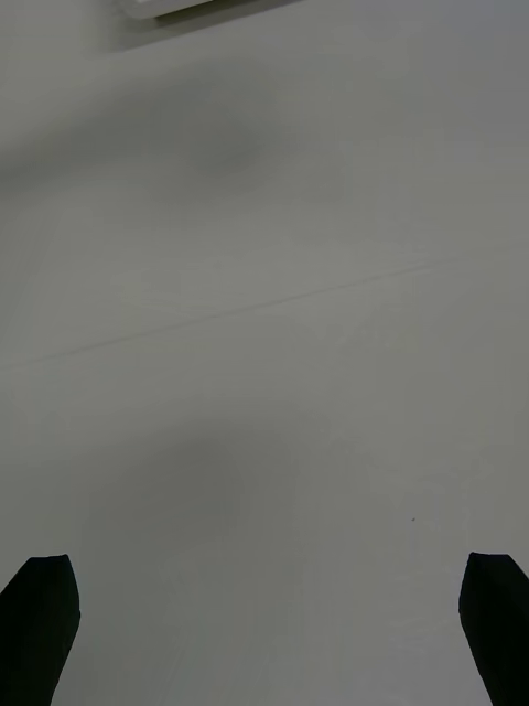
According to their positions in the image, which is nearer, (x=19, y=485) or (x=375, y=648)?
(x=375, y=648)

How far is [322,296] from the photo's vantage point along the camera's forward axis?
398 millimetres

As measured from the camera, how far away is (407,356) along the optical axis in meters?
0.365

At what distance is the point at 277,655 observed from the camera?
0.962 ft

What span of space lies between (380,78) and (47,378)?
493 millimetres

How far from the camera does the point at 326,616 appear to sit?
29.9 cm

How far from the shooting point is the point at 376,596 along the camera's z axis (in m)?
0.300

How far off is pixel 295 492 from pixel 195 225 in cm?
28.3

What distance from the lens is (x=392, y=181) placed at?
1.441 feet

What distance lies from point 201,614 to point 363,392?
207 mm

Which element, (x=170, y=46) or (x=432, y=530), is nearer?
(x=432, y=530)

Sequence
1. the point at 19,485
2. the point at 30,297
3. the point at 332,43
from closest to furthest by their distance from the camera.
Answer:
the point at 19,485 → the point at 30,297 → the point at 332,43

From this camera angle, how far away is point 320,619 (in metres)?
0.299

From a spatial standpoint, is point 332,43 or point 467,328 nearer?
point 467,328

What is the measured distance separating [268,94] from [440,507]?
0.484 metres

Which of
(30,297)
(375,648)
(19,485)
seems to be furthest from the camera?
(30,297)

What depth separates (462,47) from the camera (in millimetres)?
504

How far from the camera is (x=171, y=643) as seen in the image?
0.304 metres

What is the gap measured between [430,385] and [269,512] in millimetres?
164

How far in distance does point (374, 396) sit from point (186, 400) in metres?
0.158

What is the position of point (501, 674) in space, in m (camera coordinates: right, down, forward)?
(0.046, 0.061, 0.081)

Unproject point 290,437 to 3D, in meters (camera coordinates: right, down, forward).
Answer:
(0.026, 0.067, 0.351)

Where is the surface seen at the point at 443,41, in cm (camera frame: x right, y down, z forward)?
(22.1, -37.4, 51.2)
